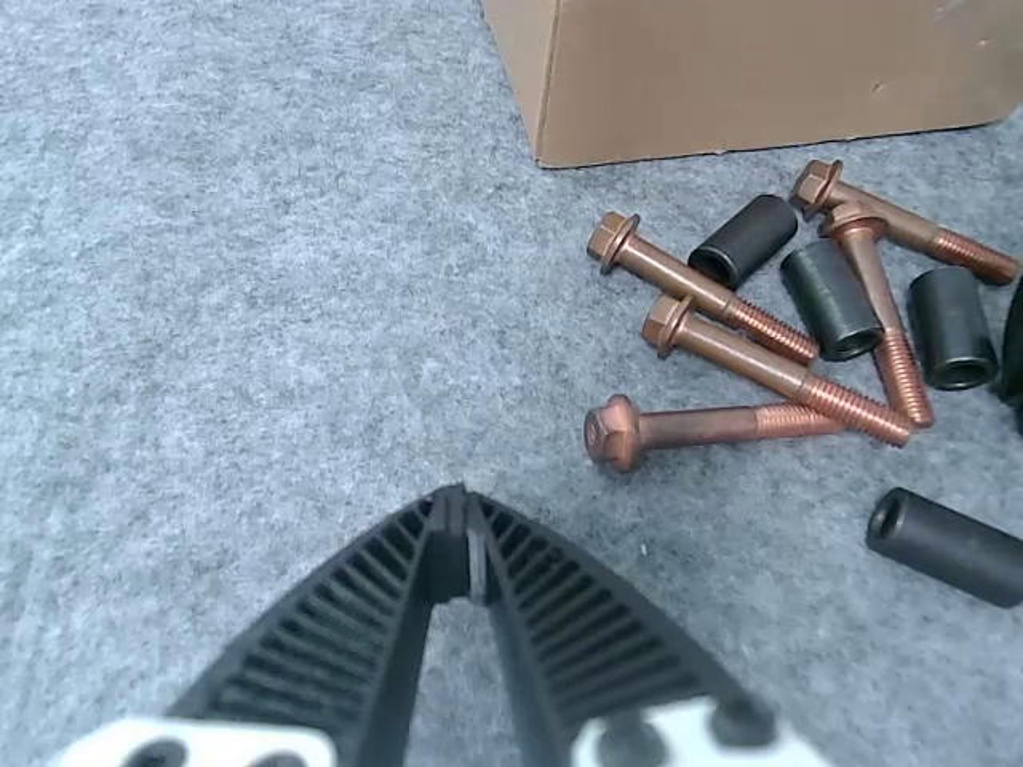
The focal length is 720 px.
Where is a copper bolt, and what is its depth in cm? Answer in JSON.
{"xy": [819, 190], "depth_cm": 23.7}
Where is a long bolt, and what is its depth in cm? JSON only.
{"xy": [673, 326], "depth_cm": 20.3}
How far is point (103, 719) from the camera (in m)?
0.156
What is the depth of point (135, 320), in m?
0.206
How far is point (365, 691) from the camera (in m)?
0.083
